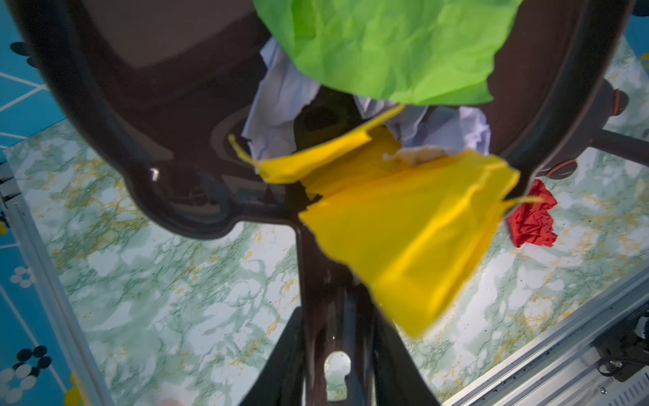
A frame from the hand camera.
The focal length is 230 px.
**Question:** camera to the dark brown dustpan at (158,105) distance pls
Roughly is fine. Reply in plain English.
**Answer:** 7 centimeters.

**Question:** Depth reading at the spot at pixel (438,388)? Roughly is fine. Reply in plain English.
**Answer:** It's about 38 centimeters away.

**Question:** What is the depth value of the spot at pixel (159,21)? Roughly is fine. Reply in plain English.
**Answer:** I'd say 7 centimeters.

**Question:** Order the spot at pixel (576,247) and the spot at pixel (153,161) by distance to the camera: which is closest? Reply in plain English.
**Answer:** The spot at pixel (153,161) is closer to the camera.

**Question:** Which one is more in the foreground, the spot at pixel (167,386) or the spot at pixel (330,376)? Reply in plain English.
**Answer:** Closer: the spot at pixel (330,376)

**Question:** Depth reading at the spot at pixel (307,317)? Roughly is fine. Reply in plain English.
**Answer:** That's 8 centimeters.

